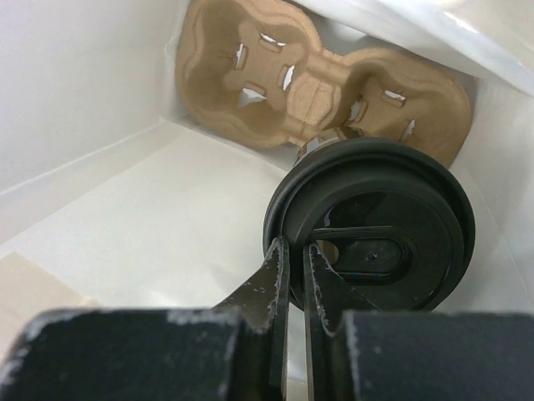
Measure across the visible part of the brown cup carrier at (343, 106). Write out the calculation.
Actual size ≈ 22.3 cm
Opposite edges: (180, 36), (455, 155)
Size in pixels = √((455 - 180)² + (155 - 36)²) = 300 px
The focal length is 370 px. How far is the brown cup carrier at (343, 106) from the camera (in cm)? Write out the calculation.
Depth = focal length × actual size / size in pixels = 370 × 22.3 / 300 = 27.5 cm
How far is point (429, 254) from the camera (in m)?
0.15
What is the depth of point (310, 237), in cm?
14.1
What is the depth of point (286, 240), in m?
0.14
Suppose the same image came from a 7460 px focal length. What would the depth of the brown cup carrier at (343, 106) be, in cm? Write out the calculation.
Depth = focal length × actual size / size in pixels = 7460 × 22.3 / 300 = 554.5 cm
